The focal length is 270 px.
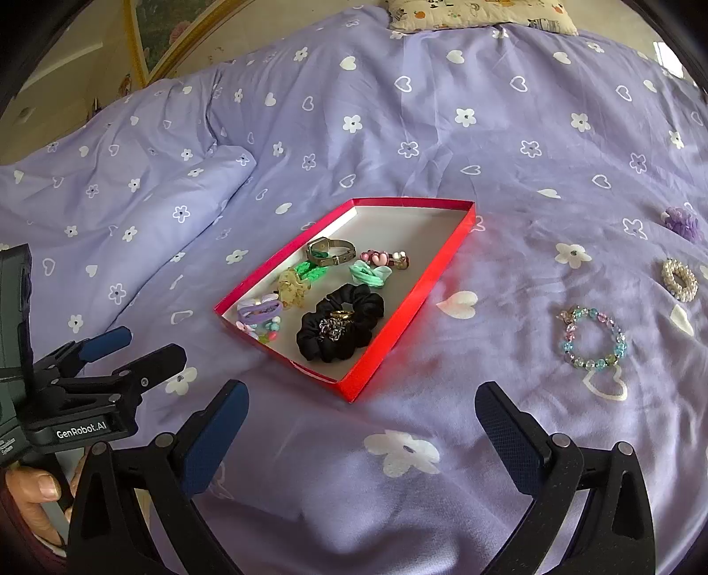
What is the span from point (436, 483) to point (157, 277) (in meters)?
0.626

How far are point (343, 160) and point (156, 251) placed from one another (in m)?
0.471

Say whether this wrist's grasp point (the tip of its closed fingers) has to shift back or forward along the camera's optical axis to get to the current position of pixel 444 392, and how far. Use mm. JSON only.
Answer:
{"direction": "forward", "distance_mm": 33}

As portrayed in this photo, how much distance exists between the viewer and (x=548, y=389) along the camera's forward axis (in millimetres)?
136

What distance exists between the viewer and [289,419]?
0.505 ft

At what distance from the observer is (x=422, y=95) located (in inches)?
16.28

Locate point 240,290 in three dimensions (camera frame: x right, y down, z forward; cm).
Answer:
(-14.8, -1.6, 31.7)

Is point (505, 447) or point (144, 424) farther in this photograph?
point (144, 424)

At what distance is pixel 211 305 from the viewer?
0.339m

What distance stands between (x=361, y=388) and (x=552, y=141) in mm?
537

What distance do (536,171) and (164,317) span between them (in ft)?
2.124

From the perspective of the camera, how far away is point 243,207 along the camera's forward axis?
0.609 m

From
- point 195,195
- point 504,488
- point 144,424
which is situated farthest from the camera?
point 195,195

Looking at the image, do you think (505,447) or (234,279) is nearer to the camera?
(505,447)

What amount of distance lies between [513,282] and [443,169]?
0.302 metres

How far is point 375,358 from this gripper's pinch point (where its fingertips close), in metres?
0.061

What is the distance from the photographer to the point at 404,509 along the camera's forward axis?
9.5 cm

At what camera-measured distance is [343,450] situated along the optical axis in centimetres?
12.6

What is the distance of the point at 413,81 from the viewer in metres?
0.404

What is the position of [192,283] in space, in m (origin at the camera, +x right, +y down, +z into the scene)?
(-0.291, -0.035, 0.409)

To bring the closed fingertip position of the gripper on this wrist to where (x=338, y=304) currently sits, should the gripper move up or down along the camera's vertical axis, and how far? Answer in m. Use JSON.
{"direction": "up", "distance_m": 0.035}

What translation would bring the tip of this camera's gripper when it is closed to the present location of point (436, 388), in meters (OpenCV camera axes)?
(0.048, 0.018, 0.037)

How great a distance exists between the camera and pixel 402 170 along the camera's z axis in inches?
18.37

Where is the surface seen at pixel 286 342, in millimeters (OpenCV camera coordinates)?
(-69, 37, 252)

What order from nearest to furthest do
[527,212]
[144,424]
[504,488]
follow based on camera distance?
[504,488] → [144,424] → [527,212]

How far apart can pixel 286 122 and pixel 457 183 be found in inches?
18.37

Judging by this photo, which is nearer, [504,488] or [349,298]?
[504,488]
